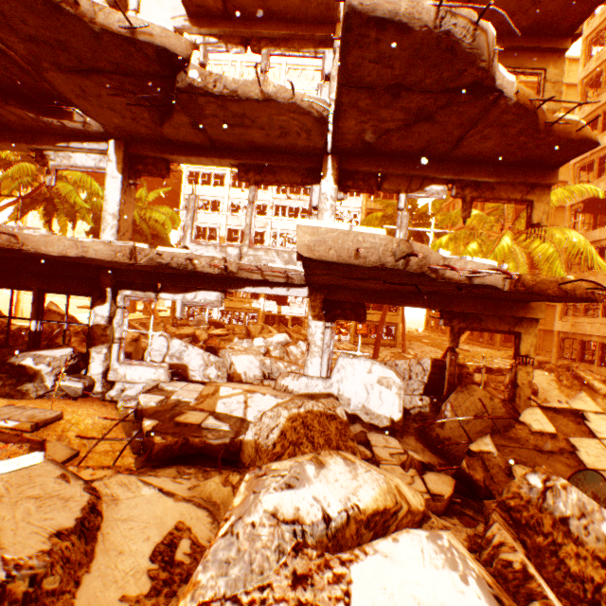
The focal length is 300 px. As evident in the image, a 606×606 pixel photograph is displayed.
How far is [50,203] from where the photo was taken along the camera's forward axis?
17.8 meters

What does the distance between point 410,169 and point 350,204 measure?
2720 centimetres

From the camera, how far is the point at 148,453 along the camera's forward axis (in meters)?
4.42

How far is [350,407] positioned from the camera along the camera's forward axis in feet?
20.3

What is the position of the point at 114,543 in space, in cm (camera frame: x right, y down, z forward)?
(-147, 187, 235)

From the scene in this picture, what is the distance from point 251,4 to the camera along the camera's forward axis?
660 centimetres

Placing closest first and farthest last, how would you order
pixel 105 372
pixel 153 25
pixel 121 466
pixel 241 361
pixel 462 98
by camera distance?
pixel 121 466 < pixel 153 25 < pixel 462 98 < pixel 105 372 < pixel 241 361

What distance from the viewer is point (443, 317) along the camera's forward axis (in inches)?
274

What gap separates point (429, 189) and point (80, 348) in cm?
1030

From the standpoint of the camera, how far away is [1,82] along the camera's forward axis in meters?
5.93

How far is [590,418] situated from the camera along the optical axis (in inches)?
196

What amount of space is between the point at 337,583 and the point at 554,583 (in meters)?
1.88

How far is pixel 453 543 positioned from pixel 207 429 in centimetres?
424

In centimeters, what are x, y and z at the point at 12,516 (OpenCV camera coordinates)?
(-196, 145, 205)

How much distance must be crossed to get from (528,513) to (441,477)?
6.60ft

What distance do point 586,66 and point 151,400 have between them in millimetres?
33132

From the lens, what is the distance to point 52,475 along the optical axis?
2623 millimetres

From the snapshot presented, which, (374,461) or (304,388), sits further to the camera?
(304,388)

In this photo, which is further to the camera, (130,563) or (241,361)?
(241,361)

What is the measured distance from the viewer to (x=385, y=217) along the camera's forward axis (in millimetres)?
22031

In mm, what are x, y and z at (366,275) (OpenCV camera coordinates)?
(835, -365, 3957)

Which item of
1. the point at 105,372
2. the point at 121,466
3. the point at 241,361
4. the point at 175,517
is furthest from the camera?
the point at 241,361

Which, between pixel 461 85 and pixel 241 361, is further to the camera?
pixel 241 361
